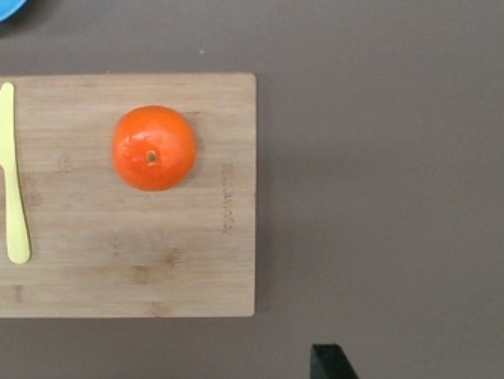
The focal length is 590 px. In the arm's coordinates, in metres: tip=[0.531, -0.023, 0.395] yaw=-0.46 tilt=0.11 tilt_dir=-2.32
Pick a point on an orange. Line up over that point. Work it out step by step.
Orange: at (153, 141)
Where the gripper would land: (177, 131)
Gap right in the image ≈ -0.021 m
Gap up in the image ≈ -0.007 m
Image right, in the arm's axes = (cos(yaw), sin(yaw)) = (cos(-0.46), sin(-0.46)) = (0.896, -0.444)
Image up, in the arm's axes = (-sin(yaw), cos(yaw)) = (0.444, 0.896)
Move = gap right × image right + gap up × image up = -0.021 × (0.896, -0.444) + (-0.007) × (0.444, 0.896) = (-0.022, 0.003) m
Target = tip + move = (0.531, -0.023) + (-0.022, 0.003) = (0.509, -0.020) m
Length of the move = √((-0.022)² + 0.003²) = 0.022 m
Lined up before moving (within 0.02 m)? 0.022 ≥ 0.02, so no
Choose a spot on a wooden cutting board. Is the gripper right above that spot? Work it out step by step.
Wooden cutting board: at (119, 249)
Where the gripper would land: (177, 131)
Gap right in the image ≈ -0.059 m
Gap up in the image ≈ -0.125 m
Image right, in the arm's axes = (cos(yaw), sin(yaw)) = (cos(-0.46), sin(-0.46)) = (0.896, -0.444)
Image up, in the arm's axes = (-sin(yaw), cos(yaw)) = (0.444, 0.896)
Move = gap right × image right + gap up × image up = -0.059 × (0.896, -0.444) + (-0.125) × (0.444, 0.896) = (-0.108, -0.086) m
Target = tip + move = (0.531, -0.023) + (-0.108, -0.086) = (0.423, -0.109) m
Length of the move = √((-0.108)² + (-0.086)²) = 0.138 m
Lined up (within 0.02 m)? 0.138 ≥ 0.02, so no
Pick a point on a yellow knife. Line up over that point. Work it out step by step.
Yellow knife: at (2, 129)
Where the gripper would land: (177, 131)
Gap right in the image ≈ -0.165 m
Gap up in the image ≈ -0.004 m
Image right, in the arm's axes = (cos(yaw), sin(yaw)) = (cos(-0.46), sin(-0.46)) = (0.896, -0.444)
Image up, in the arm's axes = (-sin(yaw), cos(yaw)) = (0.444, 0.896)
Move = gap right × image right + gap up × image up = -0.165 × (0.896, -0.444) + (-0.004) × (0.444, 0.896) = (-0.150, 0.070) m
Target = tip + move = (0.531, -0.023) + (-0.150, 0.070) = (0.381, 0.047) m
Length of the move = √((-0.150)² + 0.070²) = 0.166 m
Lined up before moving (within 0.02 m)? 0.166 ≥ 0.02, so no
